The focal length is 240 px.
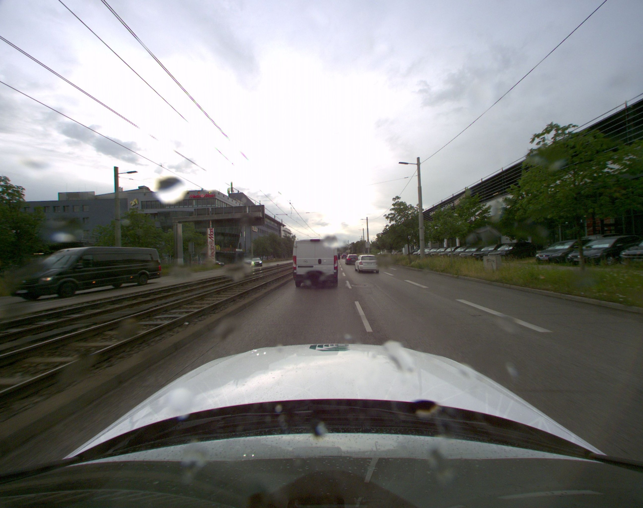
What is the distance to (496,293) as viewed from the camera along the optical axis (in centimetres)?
886

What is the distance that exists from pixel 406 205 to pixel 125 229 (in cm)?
3330

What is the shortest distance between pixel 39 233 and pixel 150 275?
39.2 ft

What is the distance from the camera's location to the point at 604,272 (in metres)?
7.99

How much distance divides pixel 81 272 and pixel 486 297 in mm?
18510

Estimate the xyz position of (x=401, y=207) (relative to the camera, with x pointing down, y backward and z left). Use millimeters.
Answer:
(-5314, -28953, -9091)

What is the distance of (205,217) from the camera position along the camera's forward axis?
31.5m

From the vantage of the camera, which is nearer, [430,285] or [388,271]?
[430,285]

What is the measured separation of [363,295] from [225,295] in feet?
17.8

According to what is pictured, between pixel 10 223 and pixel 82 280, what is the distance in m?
11.6

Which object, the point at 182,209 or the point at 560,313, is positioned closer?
the point at 560,313

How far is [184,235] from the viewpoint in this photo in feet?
124

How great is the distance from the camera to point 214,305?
23.2 ft

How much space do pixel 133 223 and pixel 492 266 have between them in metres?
35.2

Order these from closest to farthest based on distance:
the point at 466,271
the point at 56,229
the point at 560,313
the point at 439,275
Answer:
the point at 560,313, the point at 466,271, the point at 439,275, the point at 56,229

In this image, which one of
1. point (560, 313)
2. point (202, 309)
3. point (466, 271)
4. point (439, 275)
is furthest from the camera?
point (439, 275)

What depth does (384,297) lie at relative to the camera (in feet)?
27.9

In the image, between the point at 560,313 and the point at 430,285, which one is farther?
the point at 430,285

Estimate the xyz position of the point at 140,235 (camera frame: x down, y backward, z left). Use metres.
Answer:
(-1.95, -27.42, 21.17)

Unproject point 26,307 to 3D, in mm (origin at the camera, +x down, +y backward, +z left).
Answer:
(2089, -9297, 11574)

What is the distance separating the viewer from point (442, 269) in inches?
663

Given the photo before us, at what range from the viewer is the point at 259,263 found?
3879cm

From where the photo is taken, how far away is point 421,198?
25023 mm
